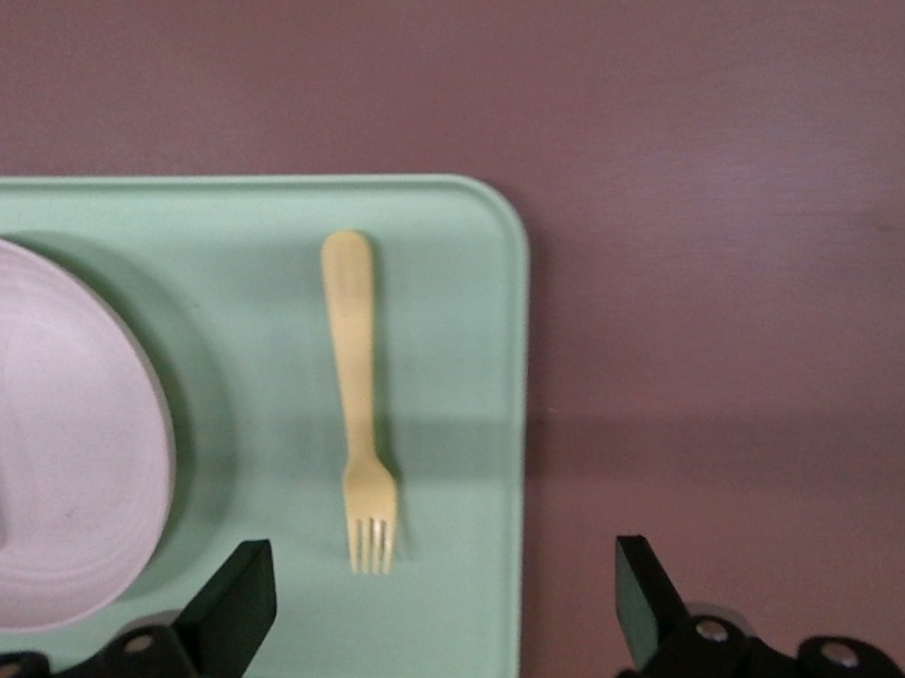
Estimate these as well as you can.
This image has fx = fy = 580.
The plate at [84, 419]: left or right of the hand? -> left
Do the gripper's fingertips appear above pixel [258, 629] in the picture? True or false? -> true
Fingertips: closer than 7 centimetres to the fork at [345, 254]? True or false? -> false
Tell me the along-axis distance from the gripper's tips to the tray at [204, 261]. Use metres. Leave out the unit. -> 0.11
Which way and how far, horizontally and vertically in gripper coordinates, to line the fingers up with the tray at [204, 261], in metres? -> left: 0.11, up: 0.08
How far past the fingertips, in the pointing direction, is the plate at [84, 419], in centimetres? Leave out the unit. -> 12
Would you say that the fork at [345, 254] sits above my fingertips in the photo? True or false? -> true
